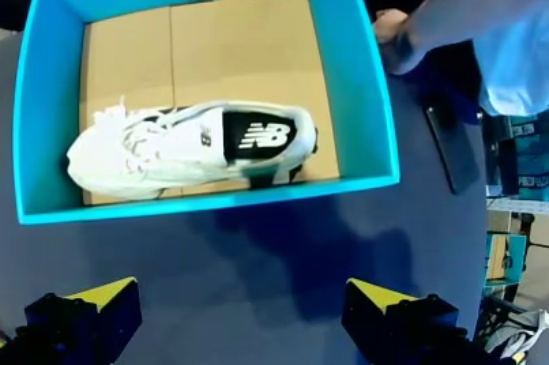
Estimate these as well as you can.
Which object would measure longer with a ruler, the dark insole near 255,136 or the white sneaker near 136,154?
The white sneaker.
Would the white sneaker near 136,154 need to be nudged right or left to be horizontally centred in the image?
Right.
Relative to the white sneaker near 136,154, how far left/right, up/down and forward/back is the black phone near 448,131, using the camera's directions? Roughly is fine.
Right: 0.45 m, then up: 0.05 m, then forward: 0.11 m.
Taking the black phone near 448,131 as the reference, is the dark insole near 255,136 farther or closer from the camera's point of view?
Closer.
